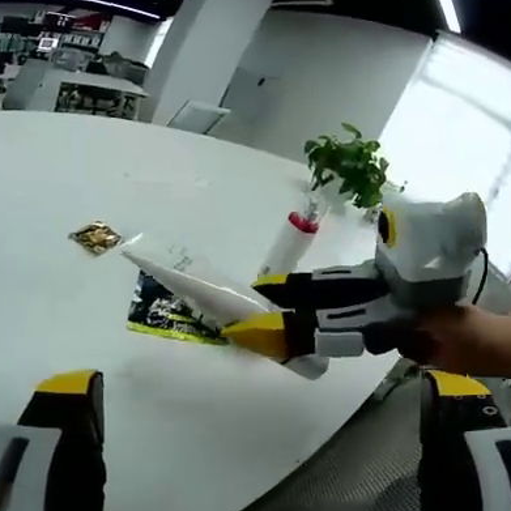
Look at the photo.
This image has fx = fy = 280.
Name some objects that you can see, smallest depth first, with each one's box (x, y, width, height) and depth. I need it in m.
gold foil packet: [69, 221, 54, 35]; 0.347 m
white bottle: [257, 200, 62, 77]; 0.367 m
green potted plant: [305, 123, 83, 86]; 0.993 m

